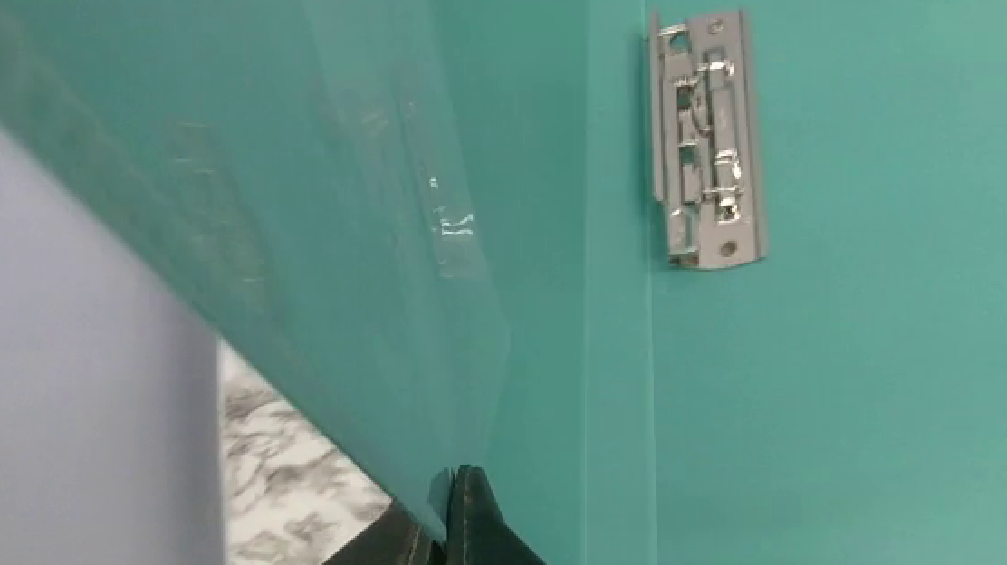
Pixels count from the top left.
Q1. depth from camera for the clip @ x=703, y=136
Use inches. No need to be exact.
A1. Roughly 8 inches.

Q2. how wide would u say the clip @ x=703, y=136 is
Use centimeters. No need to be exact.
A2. Roughly 3 centimeters.

